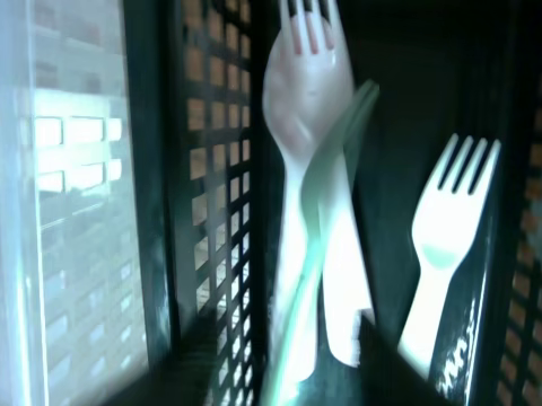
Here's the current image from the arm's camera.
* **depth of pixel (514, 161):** 14.8 centimetres
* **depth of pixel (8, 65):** 16.8 centimetres
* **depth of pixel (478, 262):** 15.8 centimetres
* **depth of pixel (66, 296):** 18.9 centimetres
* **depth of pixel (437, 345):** 16.7 centimetres
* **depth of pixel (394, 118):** 14.9 centimetres
